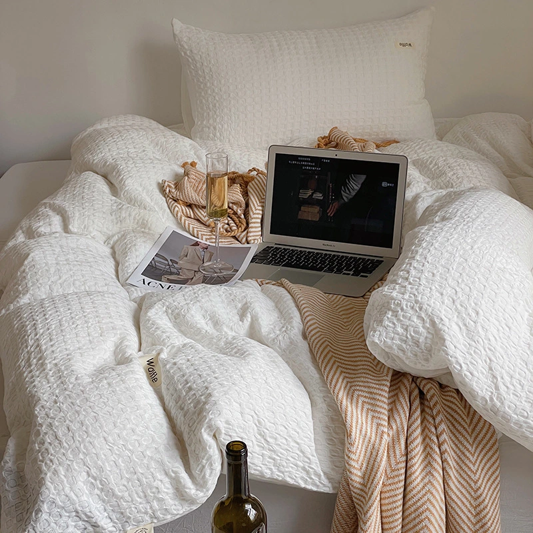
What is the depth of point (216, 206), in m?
1.352
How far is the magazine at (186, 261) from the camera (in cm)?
136.0
